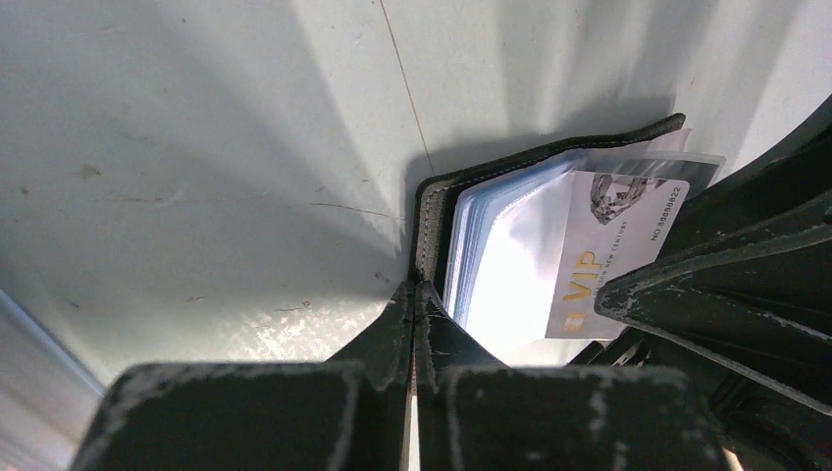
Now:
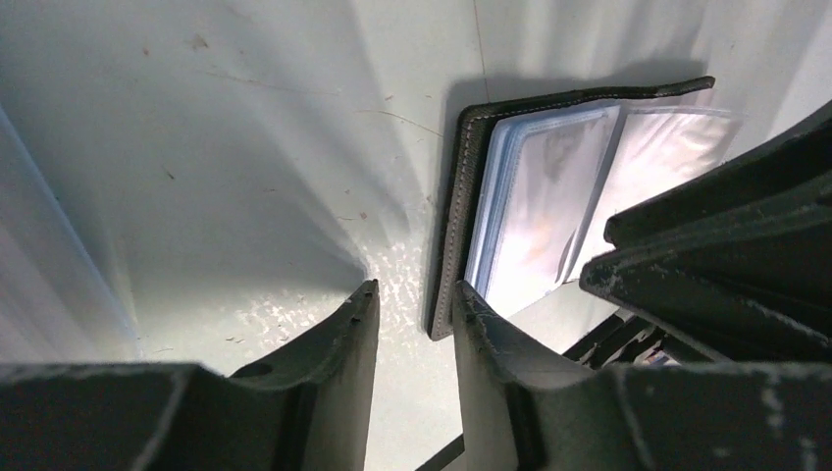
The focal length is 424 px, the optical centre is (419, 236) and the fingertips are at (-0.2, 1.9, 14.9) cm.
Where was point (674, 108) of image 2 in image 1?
[645, 153]
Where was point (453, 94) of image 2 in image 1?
[395, 174]
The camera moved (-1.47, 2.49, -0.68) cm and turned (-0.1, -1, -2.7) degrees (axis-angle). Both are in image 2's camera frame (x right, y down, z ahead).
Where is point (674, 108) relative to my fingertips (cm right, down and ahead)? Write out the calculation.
In image 1: (645, 153)
Lens distortion: small
With the camera's turn undone = (645, 153) rotated by (0.1, 1, 2.7) degrees = (658, 162)
Disparity in y = 162 - 108 = 54 px
Pixels from centre = 162 - 236 = -74 px
Depth = (focal length * move down - pixels from centre * move ahead) / disparity = (424 * 2.49 - (-74) * (-0.68)) / 54 = (1055.76 - 50.32) / 54 = 1005.44 / 54 = 18.6 cm
Right of the camera ~ 11.3 cm
Down from the camera ~ -5.7 cm
Offset = (right, down, depth) - fingertips = (11.3, -5.7, 18.6) - (-0.2, 1.9, 14.9) = (11.5, -7.6, 3.7) cm
Between the fingers? no
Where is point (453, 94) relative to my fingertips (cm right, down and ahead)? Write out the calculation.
In image 1: (395, 174)
Lens distortion: small
With the camera's turn undone = (395, 174) rotated by (0.1, 1, 2.7) degrees = (405, 172)
Disparity in y = 172 - 94 = 78 px
Pixels from centre = 172 - 236 = -64 px
Depth = (focal length * move down - pixels from centre * move ahead) / disparity = (424 * 2.49 - (-64) * (-0.68)) / 78 = (1055.76 - 43.52) / 78 = 1012.24 / 78 = 13.0 cm
Right of the camera = (x - centre x) * depth / focal length = (453 - 419) * 13.0 / 424 = 1.0 cm
Down from the camera = (y - centre y) * depth / focal length = (94 - 236) * 13.0 / 424 = -4.4 cm
Offset = (right, down, depth) - fingertips = (1.0, -4.4, 13.0) - (-0.2, 1.9, 14.9) = (1.2, -6.3, -1.9) cm
Between the fingers? no
